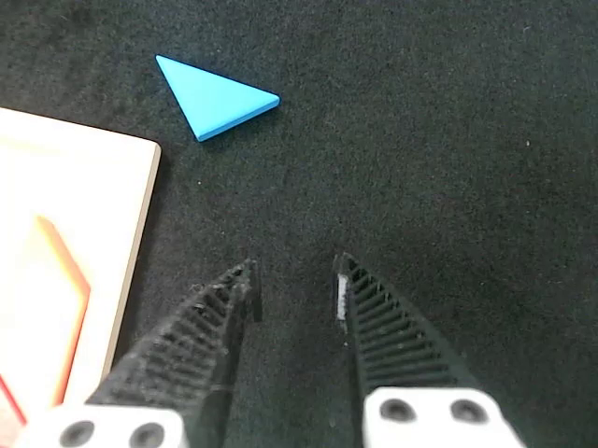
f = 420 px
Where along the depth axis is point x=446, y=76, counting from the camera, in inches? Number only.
6.9
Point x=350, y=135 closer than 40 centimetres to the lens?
Yes
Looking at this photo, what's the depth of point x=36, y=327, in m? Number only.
0.146
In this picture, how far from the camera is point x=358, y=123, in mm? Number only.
170
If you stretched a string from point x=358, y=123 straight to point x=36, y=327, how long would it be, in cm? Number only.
13.8
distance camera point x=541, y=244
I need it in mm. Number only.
171
